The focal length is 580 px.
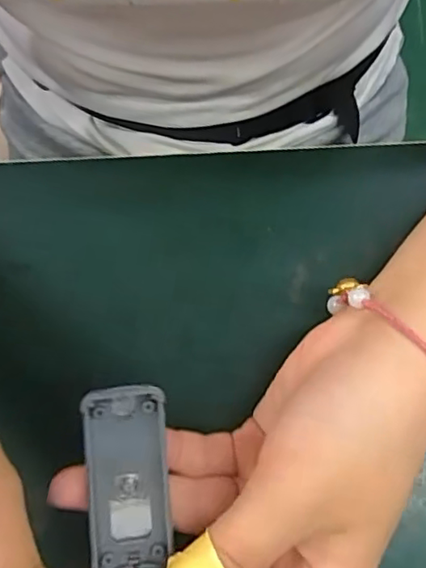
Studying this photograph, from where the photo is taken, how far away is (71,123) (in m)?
0.40

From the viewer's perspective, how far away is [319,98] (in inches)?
14.94

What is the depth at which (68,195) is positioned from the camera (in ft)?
0.93

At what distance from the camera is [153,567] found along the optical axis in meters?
0.18

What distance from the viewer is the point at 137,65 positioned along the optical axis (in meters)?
0.31

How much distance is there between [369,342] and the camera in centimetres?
18.8

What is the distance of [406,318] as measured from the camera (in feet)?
0.63

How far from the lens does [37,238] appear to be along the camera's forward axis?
0.921 ft
